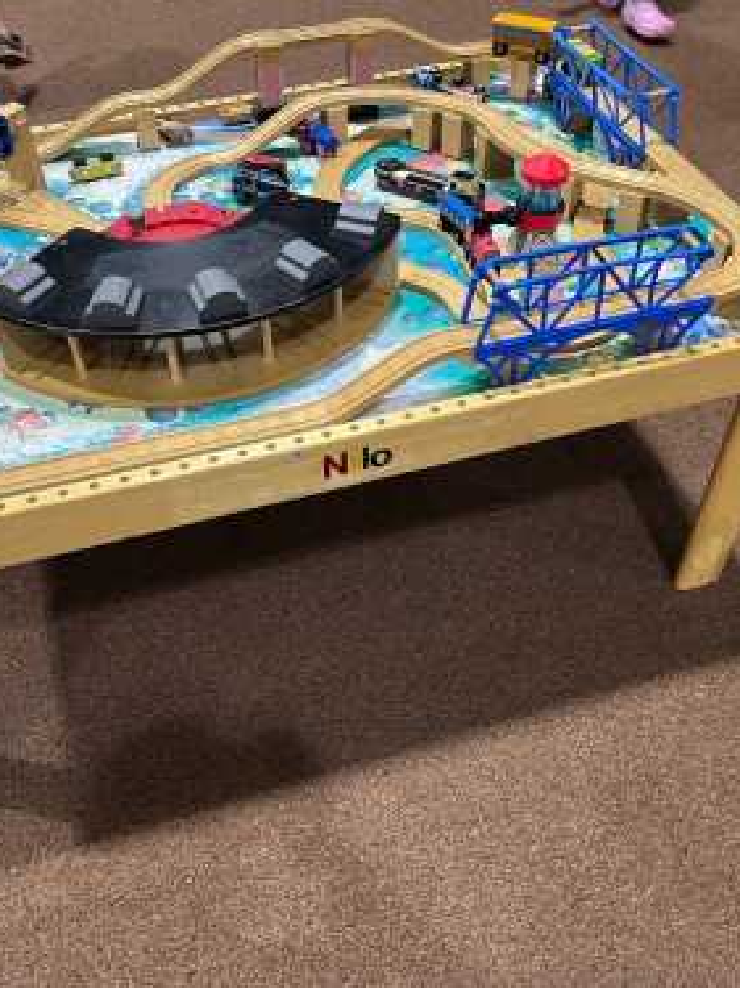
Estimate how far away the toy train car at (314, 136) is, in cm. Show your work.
Opposite edges: (307, 119), (326, 157)
True span ≈ 7.2 cm
Span in the image = √((326 - 307)² + (157 - 119)²) = 42 px
Focal length ≈ 990 px
Depth = focal length × true span / span in the image = 990 × 7.2 / 42 = 169.7 cm
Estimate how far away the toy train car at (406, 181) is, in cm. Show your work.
Opposite edges: (373, 168), (446, 191)
True span ≈ 12.2 cm
Span in the image = √((446 - 373)² + (191 - 168)²) = 77 px
Depth = focal length × true span / span in the image = 990 × 12.2 / 77 = 156.9 cm
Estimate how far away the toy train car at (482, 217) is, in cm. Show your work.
Opposite edges: (440, 194), (511, 246)
True span ≈ 13.0 cm
Span in the image = √((511 - 440)² + (246 - 194)²) = 88 px
Depth = focal length × true span / span in the image = 990 × 13.0 / 88 = 146.2 cm
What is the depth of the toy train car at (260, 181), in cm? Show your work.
Opposite edges: (231, 180), (290, 181)
True span ≈ 9.5 cm
Span in the image = √((290 - 231)² + (181 - 180)²) = 59 px
Depth = focal length × true span / span in the image = 990 × 9.5 / 59 = 159.4 cm
